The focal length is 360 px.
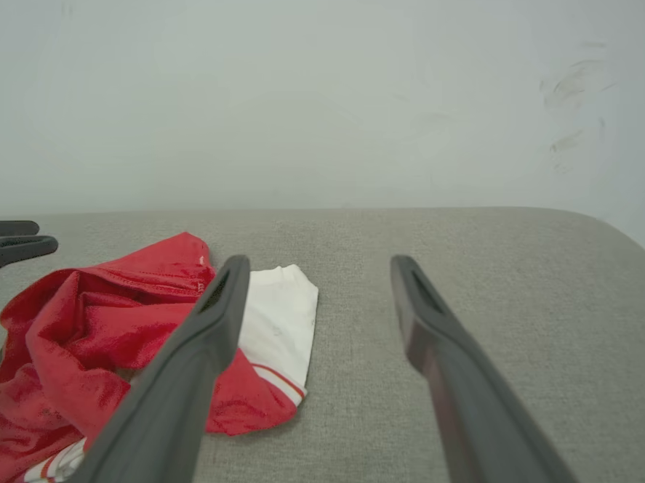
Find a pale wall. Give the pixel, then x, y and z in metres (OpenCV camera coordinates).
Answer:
[317, 97], at (-0.008, -0.228, 0.562)

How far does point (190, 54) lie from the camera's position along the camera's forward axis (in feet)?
1.751

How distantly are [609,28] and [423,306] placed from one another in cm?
64.2

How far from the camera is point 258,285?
0.323 meters

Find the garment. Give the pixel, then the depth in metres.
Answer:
[91,314], 0.219 metres

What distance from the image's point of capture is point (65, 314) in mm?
204

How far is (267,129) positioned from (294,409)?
18.92 inches

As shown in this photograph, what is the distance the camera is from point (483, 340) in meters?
0.273

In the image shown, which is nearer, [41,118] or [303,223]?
[303,223]

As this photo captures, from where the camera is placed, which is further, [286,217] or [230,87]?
[230,87]

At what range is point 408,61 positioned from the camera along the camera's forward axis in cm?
52.9

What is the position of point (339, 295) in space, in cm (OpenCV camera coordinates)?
(1.5, 4.7, 31.5)

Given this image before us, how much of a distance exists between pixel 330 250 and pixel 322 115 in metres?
0.293

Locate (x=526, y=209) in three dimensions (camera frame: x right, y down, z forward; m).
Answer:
(0.273, -0.043, 0.475)

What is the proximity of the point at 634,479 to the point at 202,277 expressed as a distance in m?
0.318

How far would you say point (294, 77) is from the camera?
1.793 feet

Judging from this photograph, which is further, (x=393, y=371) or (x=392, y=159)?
(x=392, y=159)

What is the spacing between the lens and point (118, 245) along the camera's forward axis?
40.1 centimetres

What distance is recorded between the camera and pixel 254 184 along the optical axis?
2.126 feet
